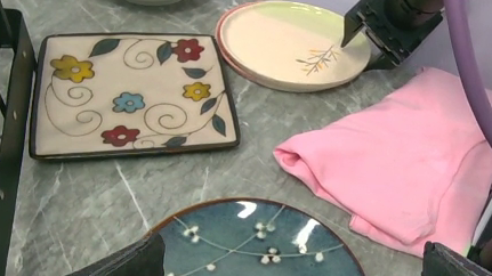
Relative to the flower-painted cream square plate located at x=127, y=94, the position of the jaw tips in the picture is lower.
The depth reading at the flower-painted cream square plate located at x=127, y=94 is 521 millimetres.
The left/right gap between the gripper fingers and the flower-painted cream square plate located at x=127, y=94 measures 213 millimetres to the left.
